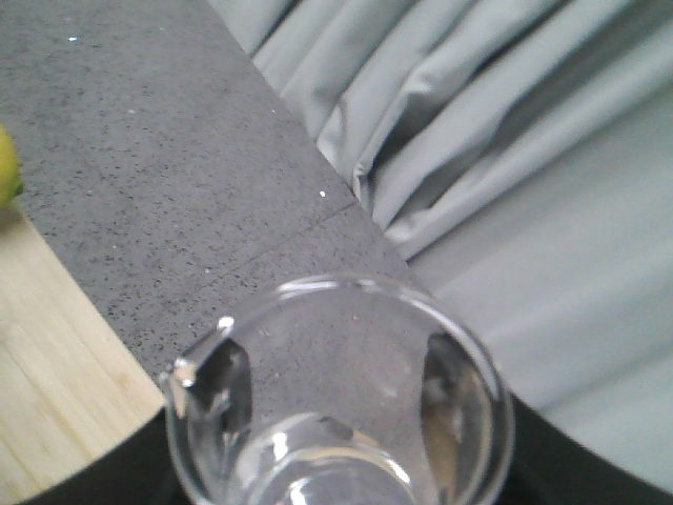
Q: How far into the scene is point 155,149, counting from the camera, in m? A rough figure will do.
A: 0.41 m
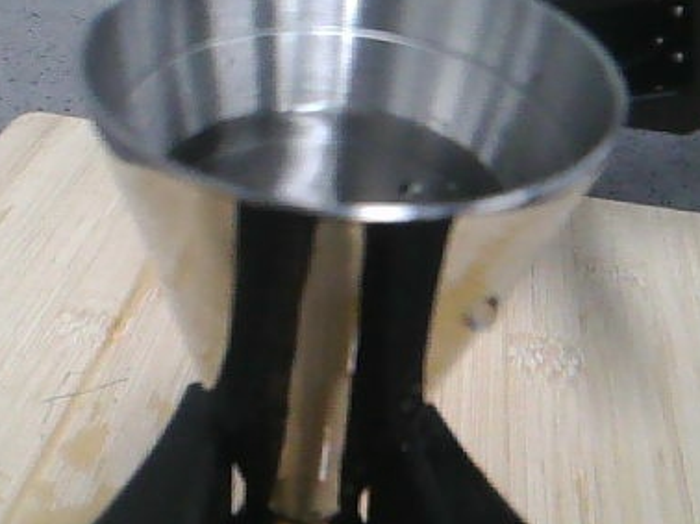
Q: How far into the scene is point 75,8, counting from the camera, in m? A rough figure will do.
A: 0.45 m
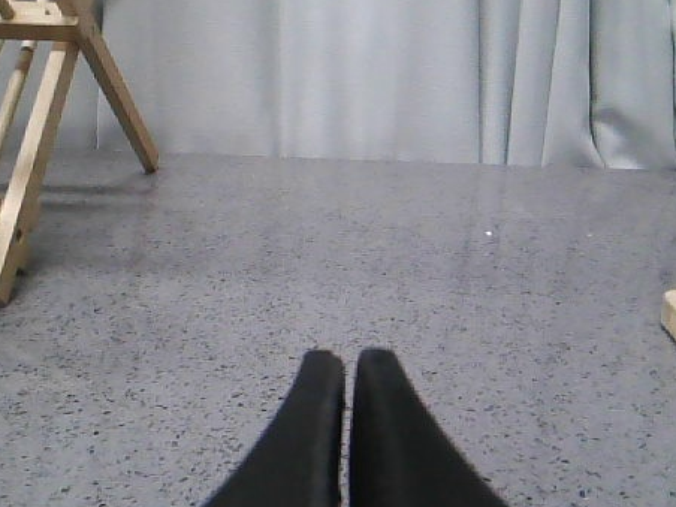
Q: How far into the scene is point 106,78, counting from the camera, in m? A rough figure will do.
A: 0.52 m
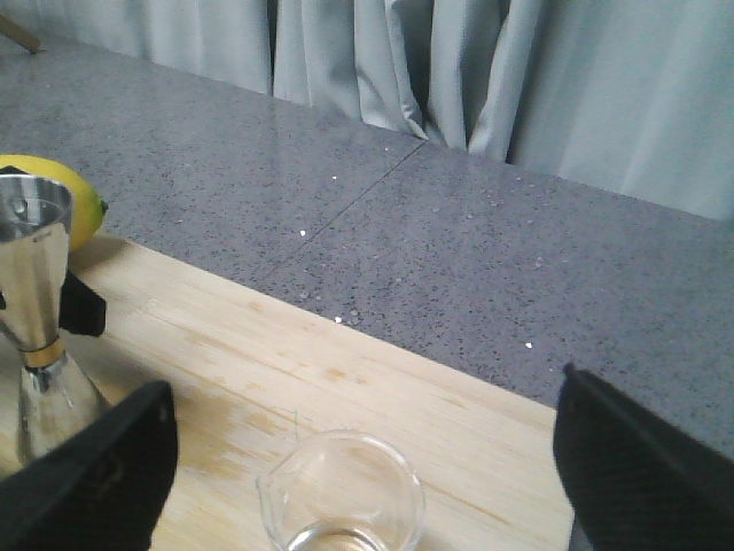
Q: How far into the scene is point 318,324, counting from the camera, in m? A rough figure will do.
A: 0.32 m
